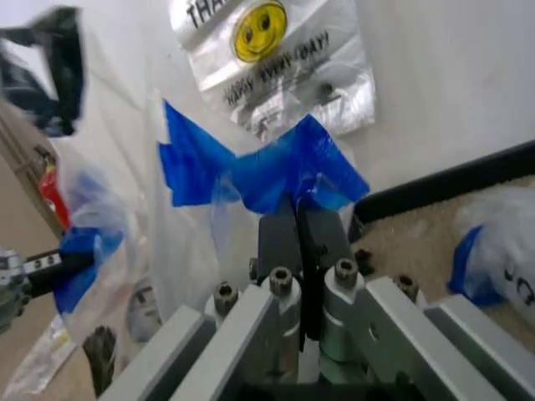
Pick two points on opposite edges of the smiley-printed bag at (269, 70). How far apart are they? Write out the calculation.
Actual span: about 34.4 cm
Edge pixels: (192, 70), (370, 70)
Span in pixels = 370 - 192 = 178 px
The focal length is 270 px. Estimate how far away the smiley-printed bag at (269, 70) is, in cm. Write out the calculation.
Distance from the camera = focal length * actual span / span in pixels = 270 * 34.4 / 178 = 52.2 cm
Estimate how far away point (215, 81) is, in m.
0.545
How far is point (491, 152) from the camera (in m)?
0.496
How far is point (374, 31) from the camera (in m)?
0.473
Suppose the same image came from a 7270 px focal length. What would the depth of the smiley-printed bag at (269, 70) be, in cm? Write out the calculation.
Distance from the camera = focal length * actual span / span in pixels = 7270 * 34.4 / 178 = 1405.0 cm
